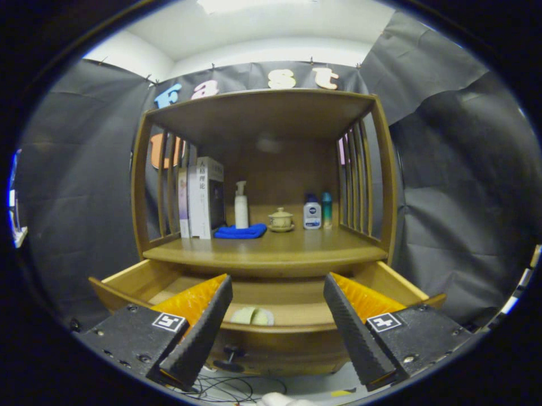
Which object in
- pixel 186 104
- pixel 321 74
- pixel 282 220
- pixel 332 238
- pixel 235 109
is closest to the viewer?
pixel 186 104

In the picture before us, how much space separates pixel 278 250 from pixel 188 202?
0.31 meters

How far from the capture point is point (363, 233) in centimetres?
42.2

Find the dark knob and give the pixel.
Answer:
(232, 355)

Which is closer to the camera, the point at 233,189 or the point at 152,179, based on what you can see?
the point at 233,189

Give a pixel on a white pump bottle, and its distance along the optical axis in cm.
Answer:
(241,206), 61.4 cm

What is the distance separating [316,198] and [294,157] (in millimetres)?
190

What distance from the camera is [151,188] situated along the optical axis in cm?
107.3

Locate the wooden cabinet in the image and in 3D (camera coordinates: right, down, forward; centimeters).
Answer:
(265,186), at (-2.1, -6.8, 65.5)

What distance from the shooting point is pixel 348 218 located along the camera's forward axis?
53.4 cm

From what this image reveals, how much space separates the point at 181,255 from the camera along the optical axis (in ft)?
1.16

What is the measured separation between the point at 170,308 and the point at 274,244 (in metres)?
0.37

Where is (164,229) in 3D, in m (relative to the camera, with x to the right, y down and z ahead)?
(-0.293, 0.078, 0.441)

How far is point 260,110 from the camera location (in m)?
0.39

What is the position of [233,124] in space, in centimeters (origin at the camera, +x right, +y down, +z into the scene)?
(-10.6, -24.9, 46.5)

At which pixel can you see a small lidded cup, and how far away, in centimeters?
(281, 220), 58.0 centimeters

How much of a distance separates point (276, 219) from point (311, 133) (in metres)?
0.34

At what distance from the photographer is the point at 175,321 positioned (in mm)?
62

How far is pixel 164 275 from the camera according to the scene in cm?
37.3

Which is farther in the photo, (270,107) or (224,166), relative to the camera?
(224,166)

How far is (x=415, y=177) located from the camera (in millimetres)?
734

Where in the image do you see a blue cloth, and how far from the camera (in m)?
(240, 231), 0.524 m

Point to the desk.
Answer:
[276,248]
